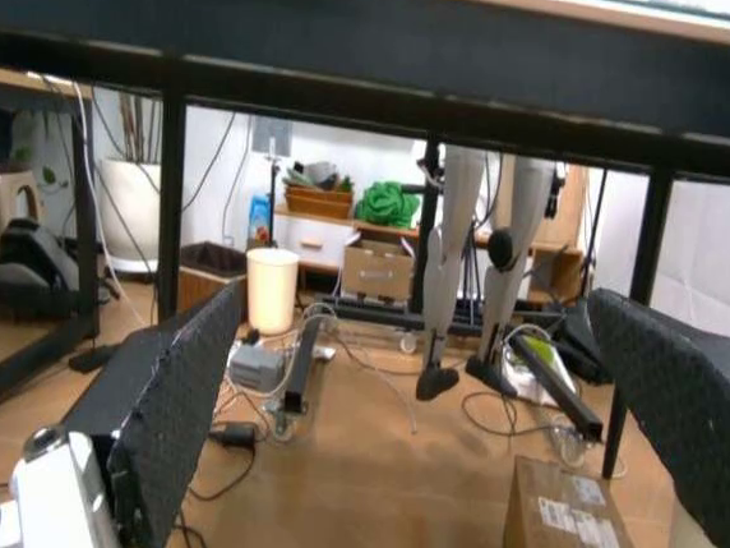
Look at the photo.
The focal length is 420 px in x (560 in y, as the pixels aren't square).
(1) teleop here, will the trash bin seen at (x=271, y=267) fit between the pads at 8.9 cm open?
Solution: no
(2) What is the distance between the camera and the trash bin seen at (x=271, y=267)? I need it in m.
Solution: Its depth is about 1.917 m.
